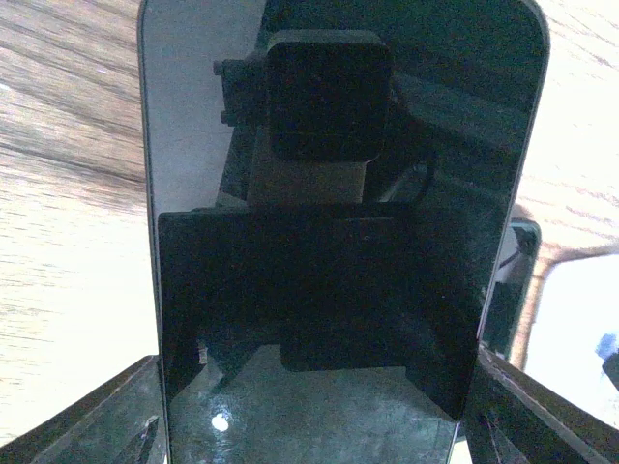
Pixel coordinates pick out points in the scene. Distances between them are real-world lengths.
How far do you reckon pixel 468,336 is from pixel 578,382? No need to be exact.
Answer: 29cm
depth of pixel 578,382 relative to pixel 84,436, how much more
No need to be exact.
Answer: 24cm
Which sits in front relative to the camera, pixel 468,336 or pixel 17,426?
Answer: pixel 468,336
Assess if pixel 164,38 is at a larger distance from the camera than pixel 255,398. (Y/N)
Answer: N
Any idea how far pixel 255,398 is from pixel 84,436? No need to be exact.
Answer: 3cm
